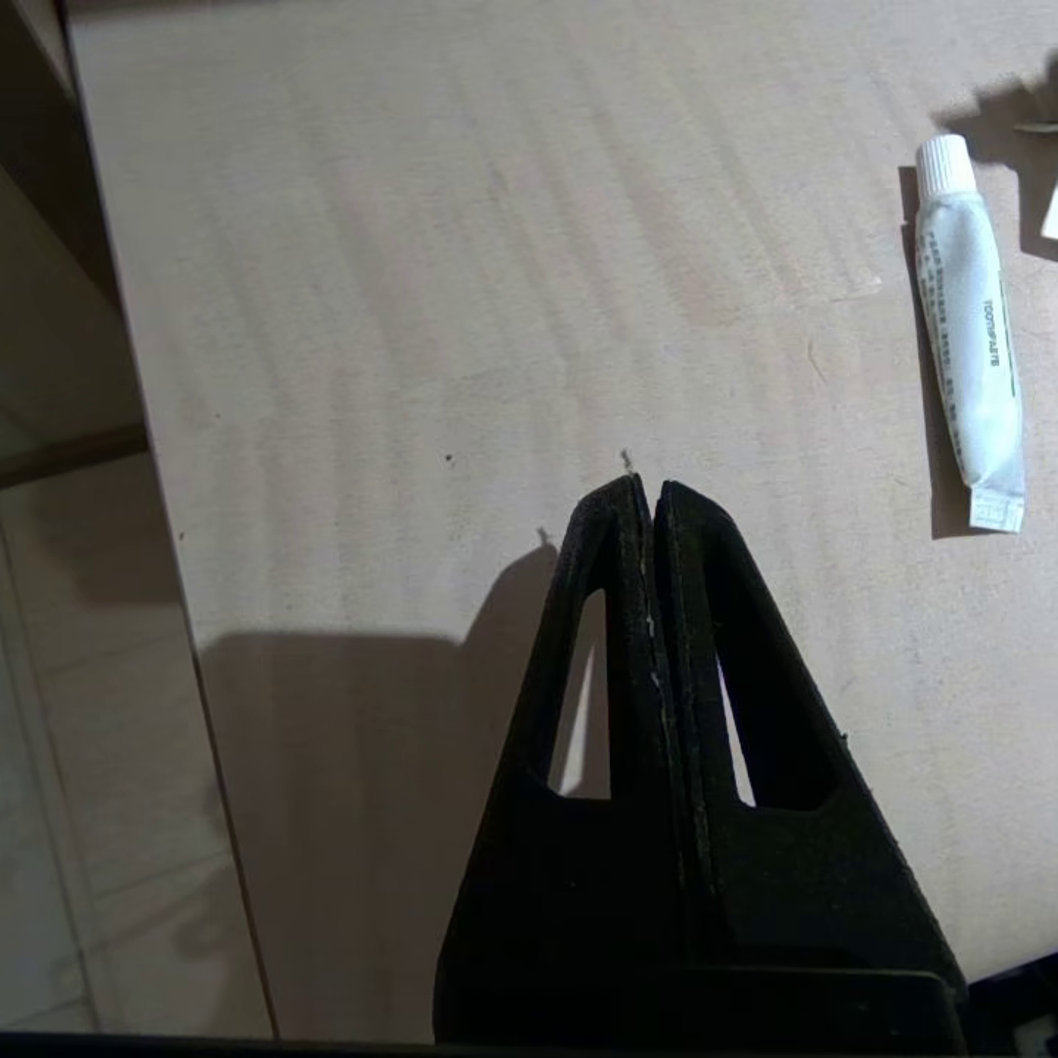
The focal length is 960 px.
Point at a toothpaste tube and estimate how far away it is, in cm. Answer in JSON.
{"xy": [973, 346], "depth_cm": 17.0}
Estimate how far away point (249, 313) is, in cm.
16.2
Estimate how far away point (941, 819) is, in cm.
16.4
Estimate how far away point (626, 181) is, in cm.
17.5
